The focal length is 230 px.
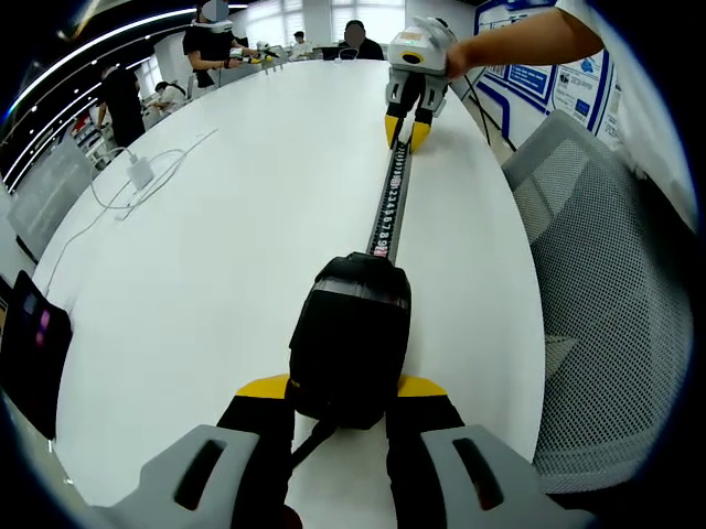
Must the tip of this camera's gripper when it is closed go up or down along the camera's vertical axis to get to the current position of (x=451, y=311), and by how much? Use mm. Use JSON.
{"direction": "up", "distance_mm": 25}

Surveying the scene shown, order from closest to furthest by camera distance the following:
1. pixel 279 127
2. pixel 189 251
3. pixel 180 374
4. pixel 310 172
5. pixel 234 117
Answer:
pixel 180 374 → pixel 189 251 → pixel 310 172 → pixel 279 127 → pixel 234 117

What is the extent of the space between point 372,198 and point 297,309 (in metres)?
0.141

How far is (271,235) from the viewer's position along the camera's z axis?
216 millimetres

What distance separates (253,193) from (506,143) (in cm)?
311.2

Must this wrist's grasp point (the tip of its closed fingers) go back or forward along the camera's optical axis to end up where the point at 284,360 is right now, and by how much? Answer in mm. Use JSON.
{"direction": "forward", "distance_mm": 36}

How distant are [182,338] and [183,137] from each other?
559 millimetres

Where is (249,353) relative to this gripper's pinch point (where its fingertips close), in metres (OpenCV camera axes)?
(-0.075, 0.004, 0.039)

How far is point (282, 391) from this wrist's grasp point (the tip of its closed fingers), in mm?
42

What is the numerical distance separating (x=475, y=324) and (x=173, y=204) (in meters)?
0.387

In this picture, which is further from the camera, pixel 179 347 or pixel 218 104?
pixel 218 104

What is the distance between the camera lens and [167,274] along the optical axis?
19.3 centimetres

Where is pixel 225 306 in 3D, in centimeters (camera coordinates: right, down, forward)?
(-10.1, 3.2, 17.5)

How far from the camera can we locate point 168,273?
193mm

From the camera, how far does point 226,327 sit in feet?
0.540

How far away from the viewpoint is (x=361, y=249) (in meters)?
0.204

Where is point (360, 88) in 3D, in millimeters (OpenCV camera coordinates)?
(40, -532, 540)

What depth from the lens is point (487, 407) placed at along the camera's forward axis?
0.412 feet

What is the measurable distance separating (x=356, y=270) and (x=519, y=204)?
35.2cm

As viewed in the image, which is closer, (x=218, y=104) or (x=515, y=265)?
(x=515, y=265)

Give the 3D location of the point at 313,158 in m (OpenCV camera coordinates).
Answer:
(-0.045, -0.152, 0.293)

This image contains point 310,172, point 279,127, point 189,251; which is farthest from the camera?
point 279,127

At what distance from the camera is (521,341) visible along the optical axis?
0.495ft

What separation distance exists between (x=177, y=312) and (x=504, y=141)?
329.3 cm

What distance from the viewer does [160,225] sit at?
0.235 metres

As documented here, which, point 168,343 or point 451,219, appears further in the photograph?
point 451,219

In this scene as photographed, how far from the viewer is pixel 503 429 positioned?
0.372 ft
